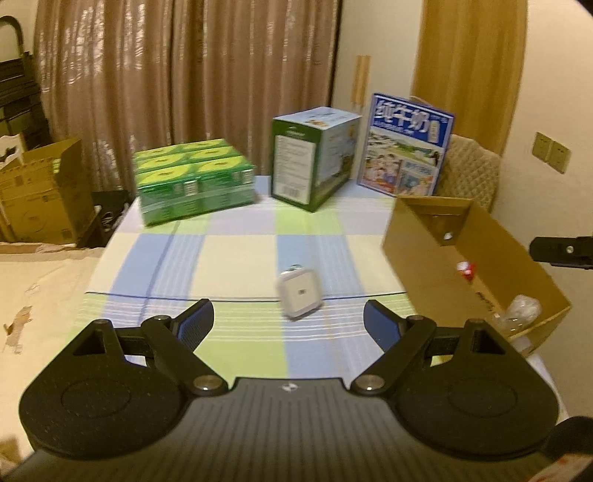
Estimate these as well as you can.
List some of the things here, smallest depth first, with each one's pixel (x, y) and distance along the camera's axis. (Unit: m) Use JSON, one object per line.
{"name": "small white square device", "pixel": [299, 288], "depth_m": 0.400}
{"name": "small red object", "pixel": [466, 269], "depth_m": 0.448}
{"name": "open brown cardboard box", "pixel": [455, 263], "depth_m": 0.529}
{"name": "green tissue pack", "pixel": [196, 188], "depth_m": 0.554}
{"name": "green and white box", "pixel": [313, 150], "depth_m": 0.563}
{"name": "blue milk carton box", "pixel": [406, 142], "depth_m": 0.655}
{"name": "beige quilted chair", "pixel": [469, 170], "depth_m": 0.783}
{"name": "brown curtain", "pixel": [123, 78], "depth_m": 1.145}

